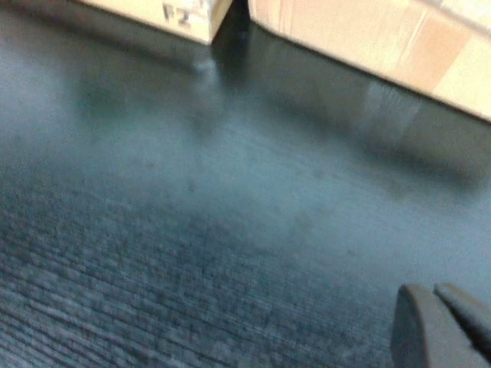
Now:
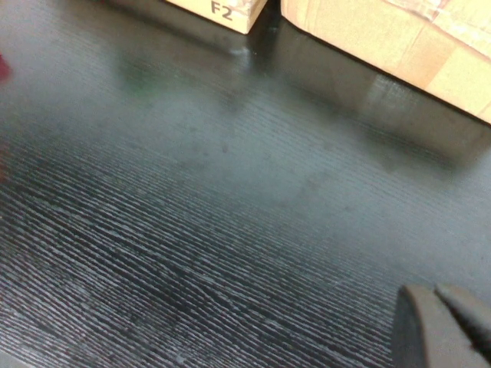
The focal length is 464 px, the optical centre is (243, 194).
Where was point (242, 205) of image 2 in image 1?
[218, 256]
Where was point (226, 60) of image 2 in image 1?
[189, 78]
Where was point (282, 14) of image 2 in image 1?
[251, 14]
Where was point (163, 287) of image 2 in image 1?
out of view
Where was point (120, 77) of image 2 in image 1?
[57, 107]
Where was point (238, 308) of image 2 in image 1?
out of view
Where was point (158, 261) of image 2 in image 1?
[113, 340]
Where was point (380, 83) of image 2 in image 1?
[375, 92]
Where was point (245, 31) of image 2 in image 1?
[208, 40]
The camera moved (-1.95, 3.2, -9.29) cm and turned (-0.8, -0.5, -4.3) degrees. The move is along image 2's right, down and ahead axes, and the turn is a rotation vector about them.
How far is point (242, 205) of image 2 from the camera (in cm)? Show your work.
In image 1: (218, 256)
Lens distortion: small
Without the rotation = (218, 256) rotated by (0.8, 0.5, 4.3) degrees = (218, 248)
Disparity in y = 248 − 205 = 43 px
Pixels from centre = 248 − 194 = 54 px
Depth = (focal length × move down − pixels from centre × move ahead) / disparity = (464 × 3.2 − 54 × (-9.29)) / 43 = (1484.8 − (-501.66)) / 43 = 1986.46 / 43 = 46.2 cm
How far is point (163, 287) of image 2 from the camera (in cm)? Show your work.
In image 1: out of view, so can't triangulate
Depth ≈ 43.2 cm
